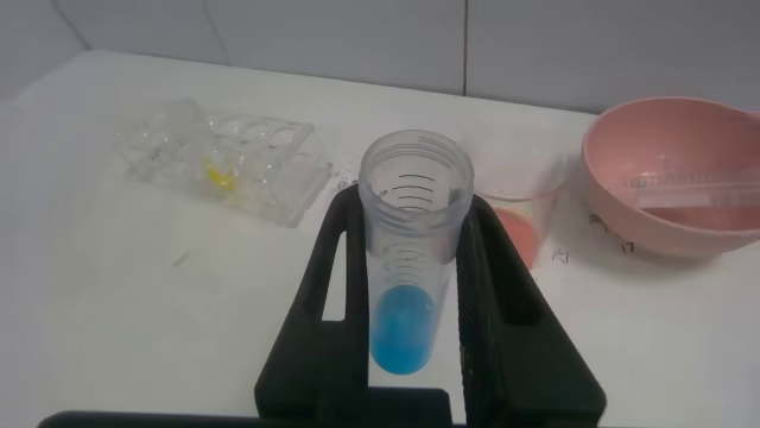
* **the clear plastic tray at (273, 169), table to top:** 51 mm
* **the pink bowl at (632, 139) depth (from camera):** 358 mm
